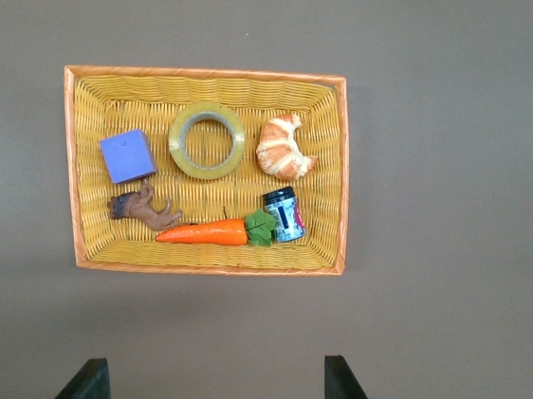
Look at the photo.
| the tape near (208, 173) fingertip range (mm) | 432 |
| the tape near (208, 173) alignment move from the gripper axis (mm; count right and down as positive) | -38, -97 |
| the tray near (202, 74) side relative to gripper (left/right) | left |
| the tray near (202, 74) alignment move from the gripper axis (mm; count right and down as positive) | -41, -234 |
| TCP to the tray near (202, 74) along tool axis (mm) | 376 |
